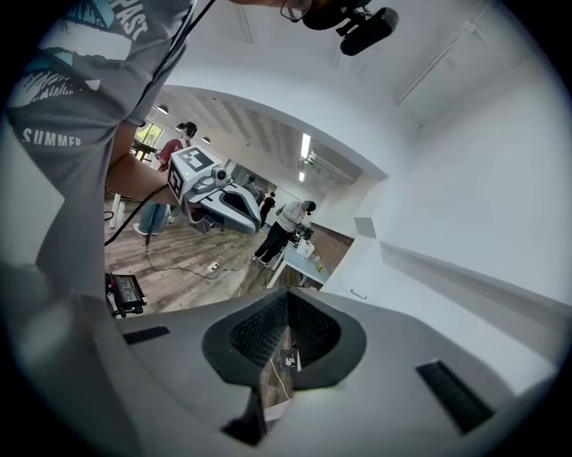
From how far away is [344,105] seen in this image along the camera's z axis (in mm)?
1121

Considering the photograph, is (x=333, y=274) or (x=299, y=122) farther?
(x=333, y=274)

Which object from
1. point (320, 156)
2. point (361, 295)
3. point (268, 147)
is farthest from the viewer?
point (268, 147)

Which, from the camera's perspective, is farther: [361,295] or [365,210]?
[365,210]

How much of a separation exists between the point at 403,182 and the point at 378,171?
0.285m

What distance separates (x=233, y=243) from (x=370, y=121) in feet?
10.589

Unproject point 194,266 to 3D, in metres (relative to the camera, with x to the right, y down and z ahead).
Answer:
(-1.251, 0.535, 1.569)

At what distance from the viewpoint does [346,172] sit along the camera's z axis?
3036mm

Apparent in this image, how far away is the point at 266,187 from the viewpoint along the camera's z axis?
17.410 ft

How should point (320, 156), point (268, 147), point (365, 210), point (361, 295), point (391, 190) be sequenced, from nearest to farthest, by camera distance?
point (361, 295), point (391, 190), point (365, 210), point (320, 156), point (268, 147)

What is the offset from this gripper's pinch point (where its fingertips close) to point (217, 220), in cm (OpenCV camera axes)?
(-11.2, -6.3, 10.8)

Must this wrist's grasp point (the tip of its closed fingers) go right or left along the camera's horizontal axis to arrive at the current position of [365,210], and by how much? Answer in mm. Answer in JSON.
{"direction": "right", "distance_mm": 817}

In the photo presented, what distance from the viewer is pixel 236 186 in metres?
0.249

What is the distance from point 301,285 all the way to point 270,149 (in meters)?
5.169

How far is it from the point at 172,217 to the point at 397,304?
3.237m

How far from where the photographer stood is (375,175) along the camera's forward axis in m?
1.286

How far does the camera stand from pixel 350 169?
300.4 centimetres

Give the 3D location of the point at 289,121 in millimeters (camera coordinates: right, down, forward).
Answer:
(17, -1197, 1314)

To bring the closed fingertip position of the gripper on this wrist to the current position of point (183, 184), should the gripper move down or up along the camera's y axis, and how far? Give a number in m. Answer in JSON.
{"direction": "up", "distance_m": 0.121}

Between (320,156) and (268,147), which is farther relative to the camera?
(268,147)

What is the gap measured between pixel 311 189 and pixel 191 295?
16.583 ft

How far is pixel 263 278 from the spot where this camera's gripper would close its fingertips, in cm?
244.4

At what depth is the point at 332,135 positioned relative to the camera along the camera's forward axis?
3.800 feet

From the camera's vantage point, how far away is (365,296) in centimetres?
89.4

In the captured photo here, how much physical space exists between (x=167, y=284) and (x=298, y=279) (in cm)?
257.5

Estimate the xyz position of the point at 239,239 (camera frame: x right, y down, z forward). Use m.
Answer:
(-1.241, 0.338, 3.399)

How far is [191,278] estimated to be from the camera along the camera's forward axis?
1.370 metres
